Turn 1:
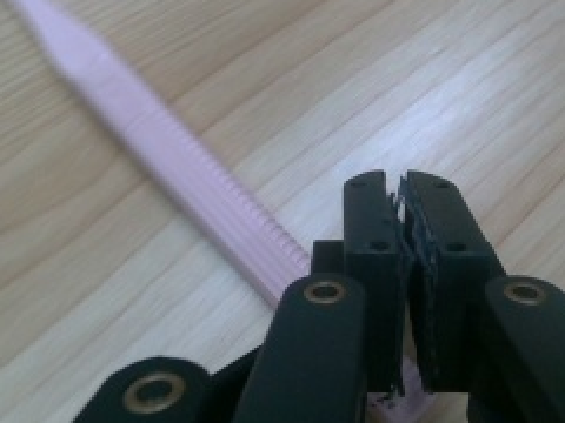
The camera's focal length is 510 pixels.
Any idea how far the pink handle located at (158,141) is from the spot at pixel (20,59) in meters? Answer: Estimated: 0.041 meters.
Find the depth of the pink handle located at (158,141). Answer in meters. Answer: Close to 0.125 meters.
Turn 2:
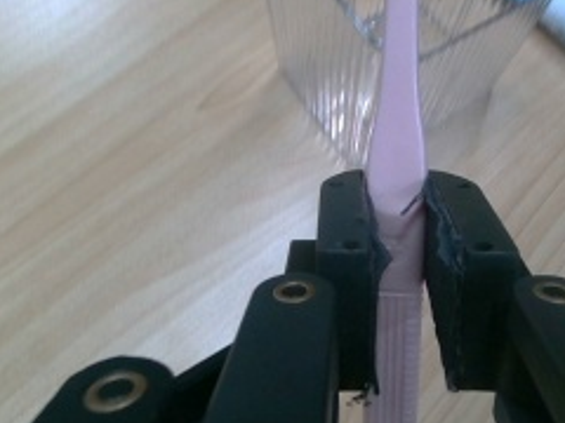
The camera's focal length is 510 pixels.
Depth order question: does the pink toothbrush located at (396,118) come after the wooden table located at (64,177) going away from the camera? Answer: no
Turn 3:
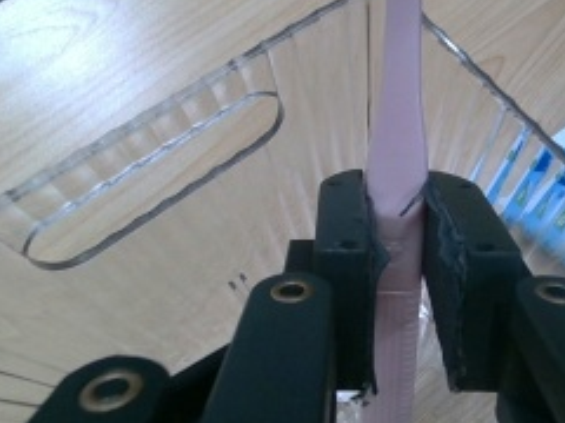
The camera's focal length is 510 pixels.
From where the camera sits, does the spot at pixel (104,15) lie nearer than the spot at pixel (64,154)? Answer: no
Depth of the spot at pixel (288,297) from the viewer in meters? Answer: Around 0.078 meters.
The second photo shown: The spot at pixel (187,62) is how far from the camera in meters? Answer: Roughly 0.295 meters from the viewpoint.
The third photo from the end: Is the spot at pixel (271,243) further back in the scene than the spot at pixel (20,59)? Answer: no
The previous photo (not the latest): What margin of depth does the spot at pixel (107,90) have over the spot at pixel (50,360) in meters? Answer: The spot at pixel (107,90) is 0.048 meters farther back.
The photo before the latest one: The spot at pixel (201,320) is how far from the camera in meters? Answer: Roughly 0.245 meters.
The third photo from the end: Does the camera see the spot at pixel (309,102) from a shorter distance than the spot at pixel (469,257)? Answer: no
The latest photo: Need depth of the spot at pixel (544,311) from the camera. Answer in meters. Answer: Roughly 0.066 meters.
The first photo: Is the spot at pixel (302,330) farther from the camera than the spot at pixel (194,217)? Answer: no
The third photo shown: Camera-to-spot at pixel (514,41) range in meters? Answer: Roughly 0.235 meters.
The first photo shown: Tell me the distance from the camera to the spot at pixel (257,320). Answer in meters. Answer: Maybe 0.110 meters.
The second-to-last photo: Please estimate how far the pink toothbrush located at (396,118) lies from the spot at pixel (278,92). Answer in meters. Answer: approx 0.204 meters
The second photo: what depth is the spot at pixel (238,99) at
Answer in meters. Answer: Depth: 0.286 meters.
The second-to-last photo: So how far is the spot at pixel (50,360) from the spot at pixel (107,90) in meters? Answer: It's about 0.140 meters.
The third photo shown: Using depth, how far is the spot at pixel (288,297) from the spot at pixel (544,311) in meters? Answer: Estimated: 0.037 meters.
